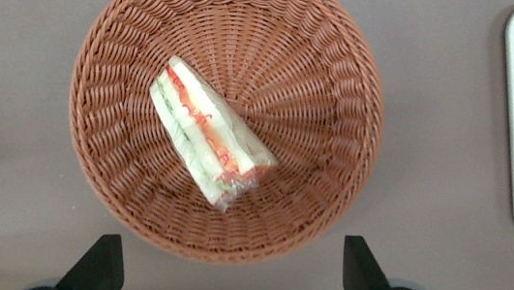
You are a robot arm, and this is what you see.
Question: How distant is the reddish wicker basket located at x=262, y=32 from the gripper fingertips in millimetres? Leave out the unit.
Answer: 254

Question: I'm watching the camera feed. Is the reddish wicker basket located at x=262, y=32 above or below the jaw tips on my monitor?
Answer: above

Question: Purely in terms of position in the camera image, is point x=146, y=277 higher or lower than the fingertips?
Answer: lower

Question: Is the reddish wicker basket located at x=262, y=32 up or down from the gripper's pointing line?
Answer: up

